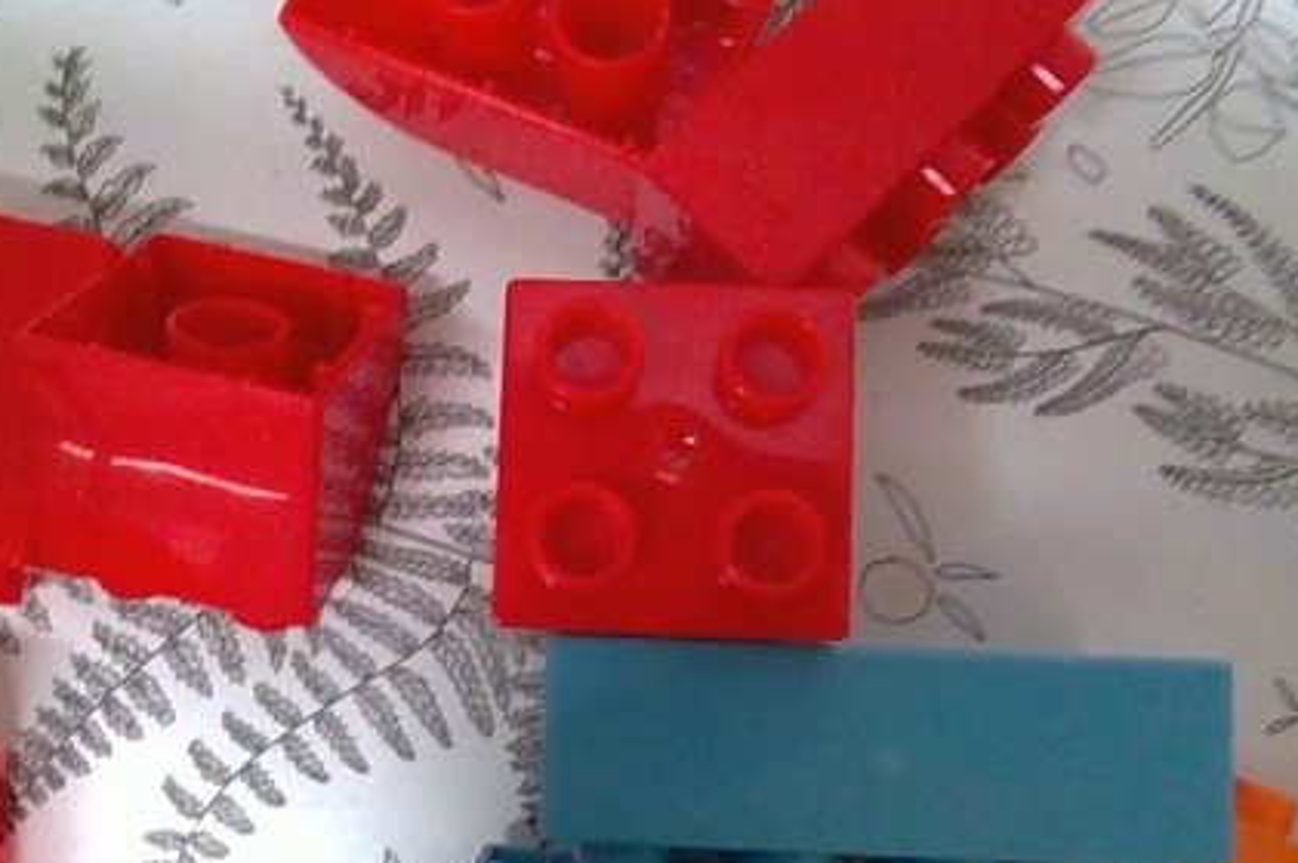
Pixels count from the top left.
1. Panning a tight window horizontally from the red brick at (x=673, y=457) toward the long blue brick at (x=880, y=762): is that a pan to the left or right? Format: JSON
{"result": "right"}
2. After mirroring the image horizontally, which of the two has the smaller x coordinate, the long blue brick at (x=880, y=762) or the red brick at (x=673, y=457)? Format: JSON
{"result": "the long blue brick"}
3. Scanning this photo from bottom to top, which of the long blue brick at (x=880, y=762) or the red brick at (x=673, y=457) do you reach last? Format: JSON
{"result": "the red brick"}
